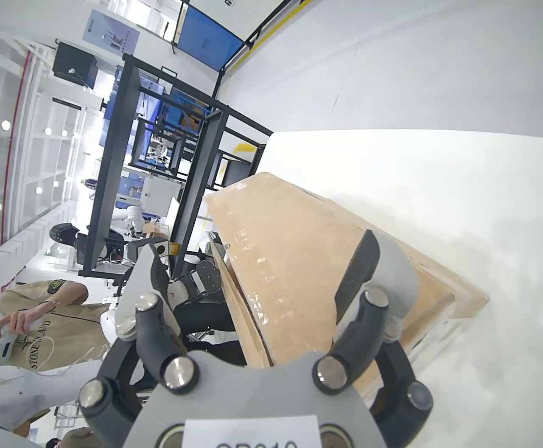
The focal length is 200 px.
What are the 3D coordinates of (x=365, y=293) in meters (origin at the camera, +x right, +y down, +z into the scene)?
(0.036, 0.027, 0.075)

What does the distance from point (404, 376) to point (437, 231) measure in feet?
0.884

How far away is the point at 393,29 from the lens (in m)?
1.099

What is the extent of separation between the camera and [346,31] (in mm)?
1437

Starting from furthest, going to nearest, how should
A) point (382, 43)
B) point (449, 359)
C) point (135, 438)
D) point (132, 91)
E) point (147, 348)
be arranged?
point (382, 43)
point (132, 91)
point (449, 359)
point (147, 348)
point (135, 438)

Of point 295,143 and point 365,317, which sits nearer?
point 365,317

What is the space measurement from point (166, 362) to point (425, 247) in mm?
322

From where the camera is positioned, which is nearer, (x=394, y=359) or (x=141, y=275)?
(x=394, y=359)

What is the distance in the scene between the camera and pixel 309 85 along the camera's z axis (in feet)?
5.497

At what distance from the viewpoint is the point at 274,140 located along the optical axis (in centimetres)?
69.2

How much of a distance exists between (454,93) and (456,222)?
0.944m

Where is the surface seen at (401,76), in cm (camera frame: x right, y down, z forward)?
(71.2, -76.7, 101.5)

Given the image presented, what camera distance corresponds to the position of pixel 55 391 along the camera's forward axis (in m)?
0.437

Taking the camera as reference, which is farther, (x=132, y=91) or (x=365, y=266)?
(x=132, y=91)

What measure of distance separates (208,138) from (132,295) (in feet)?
3.090

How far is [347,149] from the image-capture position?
0.424 metres

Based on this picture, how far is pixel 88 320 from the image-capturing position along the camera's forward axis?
0.778 meters

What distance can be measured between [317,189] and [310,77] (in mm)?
1702

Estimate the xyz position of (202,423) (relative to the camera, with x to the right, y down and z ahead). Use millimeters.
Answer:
(-15, 48, 47)

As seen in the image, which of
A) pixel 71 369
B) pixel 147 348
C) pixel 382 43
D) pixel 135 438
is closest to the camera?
pixel 135 438

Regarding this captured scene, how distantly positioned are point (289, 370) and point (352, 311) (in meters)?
0.031

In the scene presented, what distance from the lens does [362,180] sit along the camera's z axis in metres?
0.380

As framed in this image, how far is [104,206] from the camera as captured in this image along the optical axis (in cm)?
72.7
